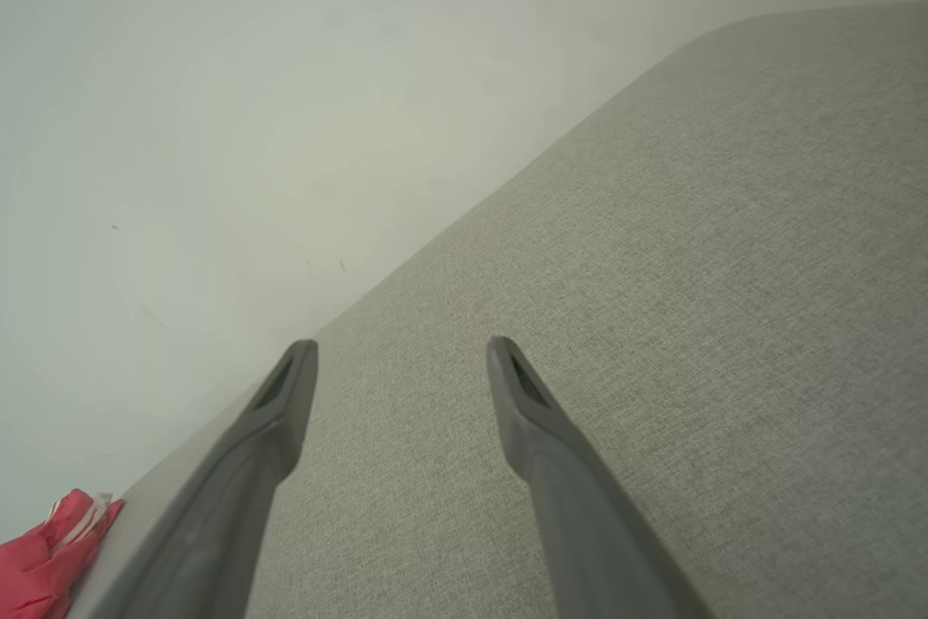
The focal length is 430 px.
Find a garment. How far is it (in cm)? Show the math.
Pixel: (40, 562)
Edge pixels: (7, 541), (79, 578)
Size in pixels = √((79 − 7)² + (578 − 541)²) = 81 px
Real size ≈ 9.0 cm
Distance = focal length × real size ÷ size in pixels = 430 × 9.0 ÷ 81 = 47.8 cm
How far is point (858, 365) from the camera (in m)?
0.143
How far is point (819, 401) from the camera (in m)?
0.145
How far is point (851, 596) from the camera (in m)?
0.115
